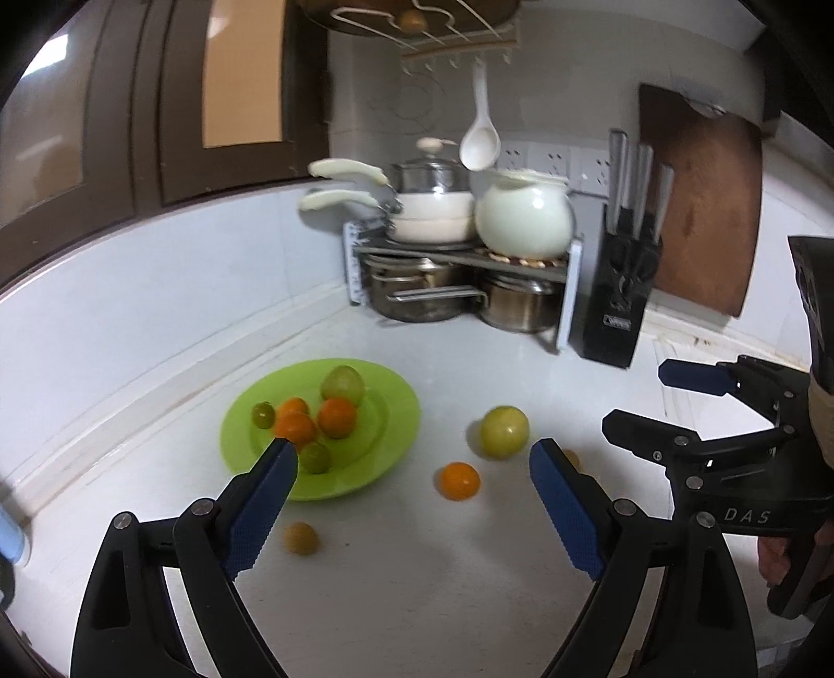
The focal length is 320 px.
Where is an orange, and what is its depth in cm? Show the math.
Pixel: (337, 413)
Edges: (336, 398), (336, 438)
Apparent size = 438 − 398 = 40 px
Actual size ≈ 4.0 cm
Depth = focal length × actual size ÷ apparent size = 320 × 4.0 ÷ 40 = 32.0 cm
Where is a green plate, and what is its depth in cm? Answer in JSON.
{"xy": [383, 436], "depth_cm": 31.2}
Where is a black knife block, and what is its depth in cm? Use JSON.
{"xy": [626, 267], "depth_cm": 34.2}
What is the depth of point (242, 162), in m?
0.41
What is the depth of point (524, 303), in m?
0.49
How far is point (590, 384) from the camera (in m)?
0.39
